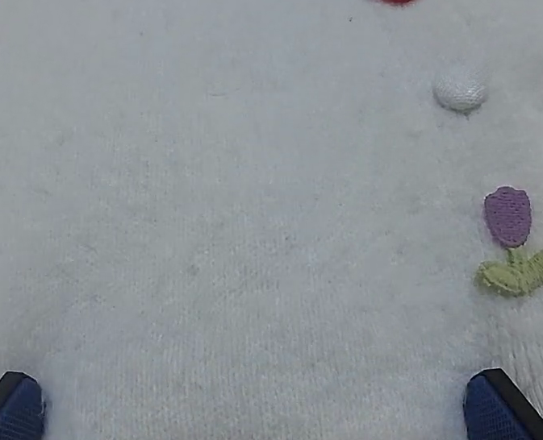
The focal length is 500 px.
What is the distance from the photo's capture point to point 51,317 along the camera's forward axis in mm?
99

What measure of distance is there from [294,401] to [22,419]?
0.053 meters

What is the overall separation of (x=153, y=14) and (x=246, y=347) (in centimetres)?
11.6

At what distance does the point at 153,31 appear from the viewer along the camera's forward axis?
14.8 cm

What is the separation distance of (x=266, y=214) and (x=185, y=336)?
3.2 cm

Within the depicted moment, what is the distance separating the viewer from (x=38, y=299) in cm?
10.1

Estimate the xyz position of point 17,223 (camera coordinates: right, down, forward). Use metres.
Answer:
(-0.063, 0.001, 0.112)

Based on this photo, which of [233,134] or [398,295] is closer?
[398,295]

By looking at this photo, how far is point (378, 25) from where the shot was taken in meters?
0.145

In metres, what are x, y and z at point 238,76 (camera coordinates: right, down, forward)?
(-0.009, -0.040, 0.134)

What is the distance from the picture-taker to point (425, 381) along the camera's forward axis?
0.290 ft

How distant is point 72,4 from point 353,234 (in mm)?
135

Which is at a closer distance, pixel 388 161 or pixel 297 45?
pixel 388 161

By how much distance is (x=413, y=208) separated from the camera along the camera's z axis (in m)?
0.109

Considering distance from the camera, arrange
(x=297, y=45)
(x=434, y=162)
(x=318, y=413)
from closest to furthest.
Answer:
(x=318, y=413) < (x=434, y=162) < (x=297, y=45)

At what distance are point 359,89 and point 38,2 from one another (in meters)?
0.129

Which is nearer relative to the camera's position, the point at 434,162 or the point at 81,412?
the point at 81,412

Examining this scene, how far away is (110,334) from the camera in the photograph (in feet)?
0.317

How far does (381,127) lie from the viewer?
122 millimetres

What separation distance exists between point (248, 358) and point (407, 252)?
0.040 meters

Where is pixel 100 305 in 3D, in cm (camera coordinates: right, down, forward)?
(-3.6, 1.8, 10.0)

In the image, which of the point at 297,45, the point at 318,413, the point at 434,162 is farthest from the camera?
the point at 297,45

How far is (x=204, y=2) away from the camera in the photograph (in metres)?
0.155
